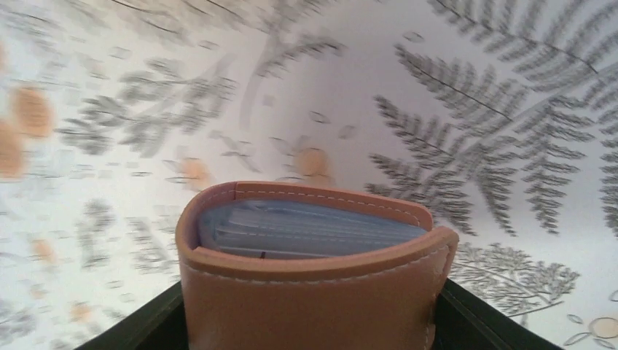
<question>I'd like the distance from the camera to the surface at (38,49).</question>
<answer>~15.3 cm</answer>
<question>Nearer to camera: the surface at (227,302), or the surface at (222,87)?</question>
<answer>the surface at (227,302)</answer>
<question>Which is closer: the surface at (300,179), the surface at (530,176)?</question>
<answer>the surface at (530,176)</answer>
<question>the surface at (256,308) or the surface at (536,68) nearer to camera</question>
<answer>the surface at (256,308)</answer>
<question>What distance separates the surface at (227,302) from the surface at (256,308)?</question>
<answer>~0.6 cm</answer>
